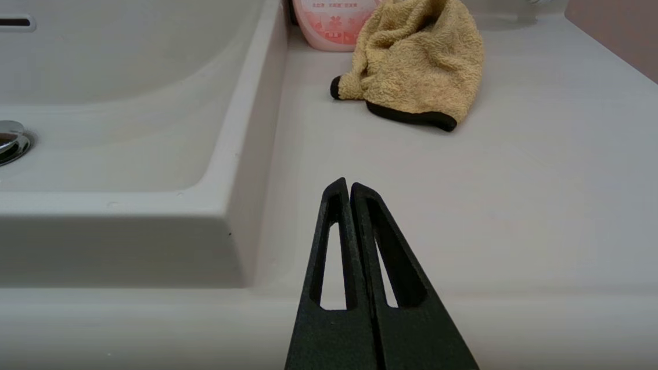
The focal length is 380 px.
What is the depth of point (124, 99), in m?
0.43
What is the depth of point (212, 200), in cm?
17.2
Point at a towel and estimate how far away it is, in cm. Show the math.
Position in the image: (418, 56)
Endpoints: (359, 34), (480, 80)
Span in the image = √((480 − 359)² + (80 − 34)²) = 129 px
Real span ≈ 12.1 cm
Distance from the camera = focal length × real span ÷ span in the image = 380 × 12.1 ÷ 129 = 35.6 cm
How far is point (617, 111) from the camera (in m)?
0.33
